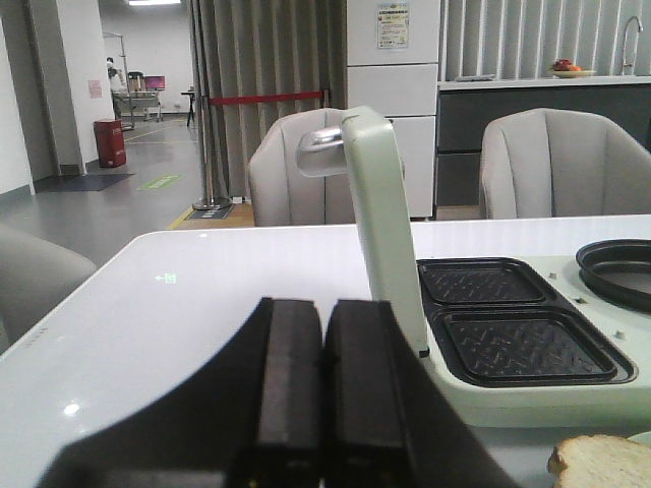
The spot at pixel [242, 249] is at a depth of 83 cm.
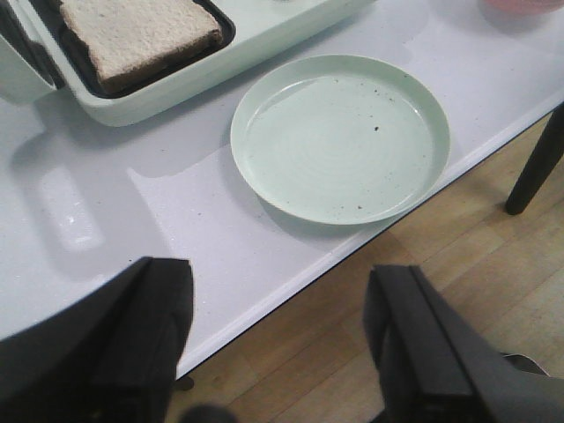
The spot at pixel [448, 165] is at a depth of 37 cm.
